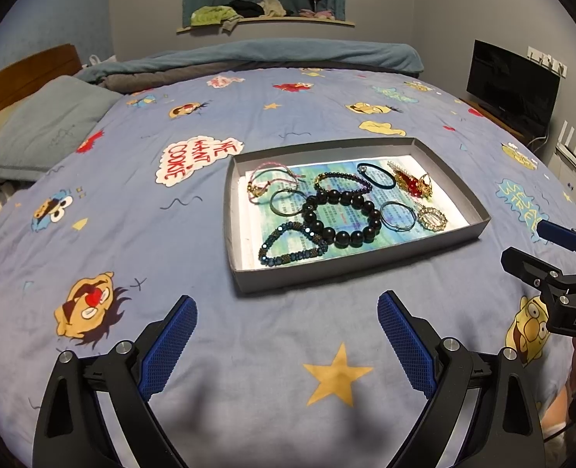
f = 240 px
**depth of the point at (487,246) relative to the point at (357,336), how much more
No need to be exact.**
0.05 metres

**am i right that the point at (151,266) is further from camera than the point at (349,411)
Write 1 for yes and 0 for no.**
1

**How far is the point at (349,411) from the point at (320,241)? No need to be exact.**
0.16 metres

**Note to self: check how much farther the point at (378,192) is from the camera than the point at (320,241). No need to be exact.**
0.05 metres

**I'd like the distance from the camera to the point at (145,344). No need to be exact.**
0.06 metres

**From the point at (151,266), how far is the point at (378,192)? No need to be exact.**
0.28 metres

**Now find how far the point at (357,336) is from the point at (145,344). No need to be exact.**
0.16 metres

